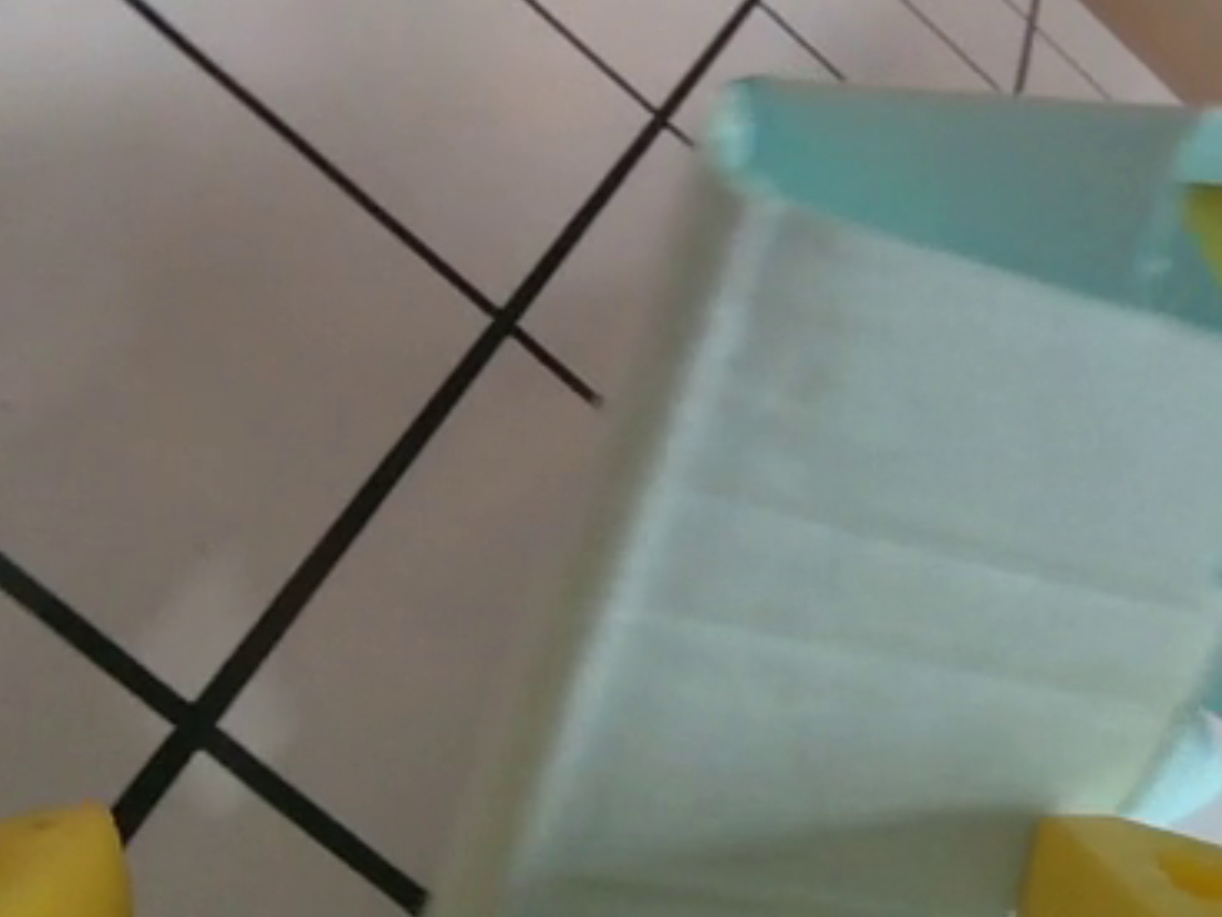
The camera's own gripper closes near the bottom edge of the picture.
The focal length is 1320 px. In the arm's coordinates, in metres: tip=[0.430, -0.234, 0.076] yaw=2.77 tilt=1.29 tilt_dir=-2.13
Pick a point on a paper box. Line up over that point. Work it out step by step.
Paper box: pixel (924, 559)
Where the gripper would land: (574, 878)
Offset right in the image ≈ 0.001 m
Offset up in the image ≈ 0.007 m
Image right, in the arm's axes = (cos(yaw), sin(yaw)) = (cos(2.77), sin(2.77)) = (-0.932, 0.363)
Image up, in the arm's axes = (-sin(yaw), cos(yaw)) = (-0.363, -0.932)
Move = offset right × image right + offset up × image up = 0.001 × (-0.932, 0.363) + 0.007 × (-0.363, -0.932) = (-0.003, -0.006) m
Target = tip + move = (0.430, -0.234) + (-0.003, -0.006) = (0.427, -0.240) m
Distance to move = √((-0.003)² + (-0.006)²) = 0.007 m
Lined up already (within 0.02 m)? 0.007 < 0.02, so yes
